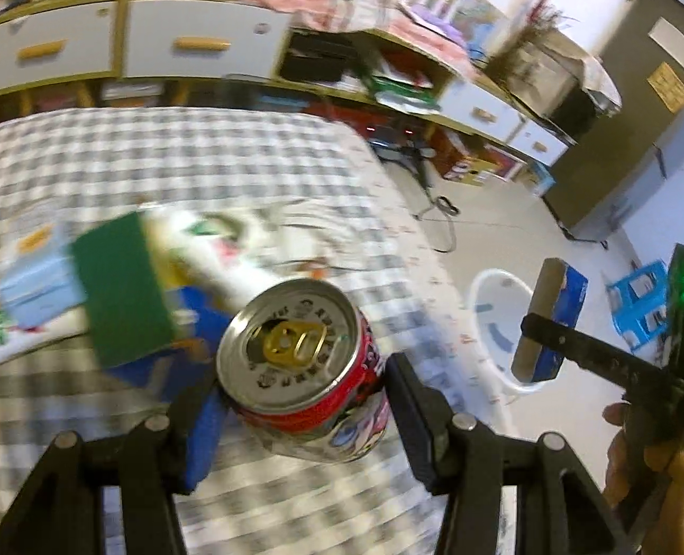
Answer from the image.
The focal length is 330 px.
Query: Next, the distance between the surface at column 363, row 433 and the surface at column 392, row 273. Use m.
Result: Just about 0.237 m.
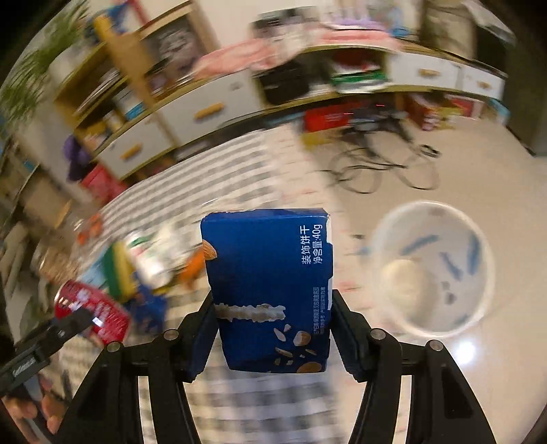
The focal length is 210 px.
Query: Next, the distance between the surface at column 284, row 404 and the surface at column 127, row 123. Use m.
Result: Just about 1.025 m.
